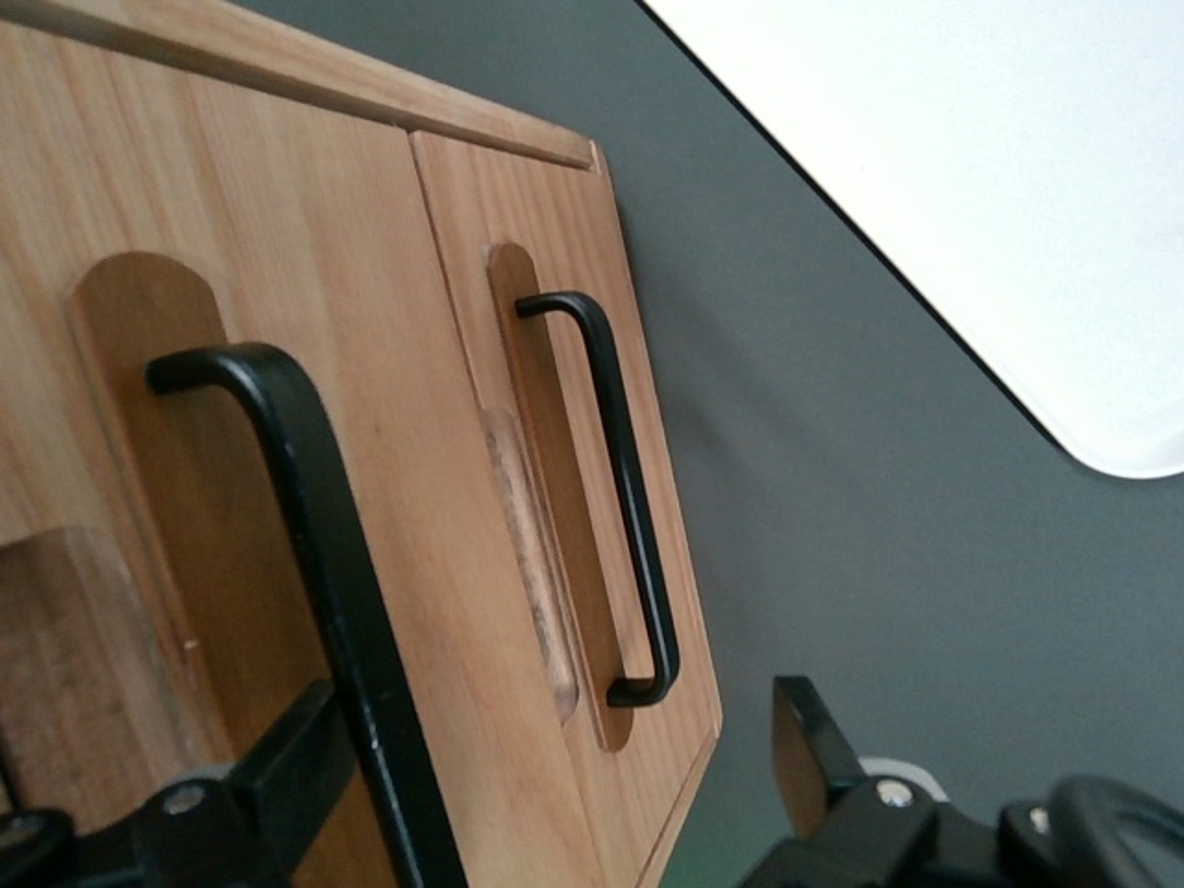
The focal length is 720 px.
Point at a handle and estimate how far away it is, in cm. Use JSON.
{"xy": [278, 396], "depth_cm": 12.2}
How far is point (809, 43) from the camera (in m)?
0.319
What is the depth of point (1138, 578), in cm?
32.0
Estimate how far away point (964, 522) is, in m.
0.344
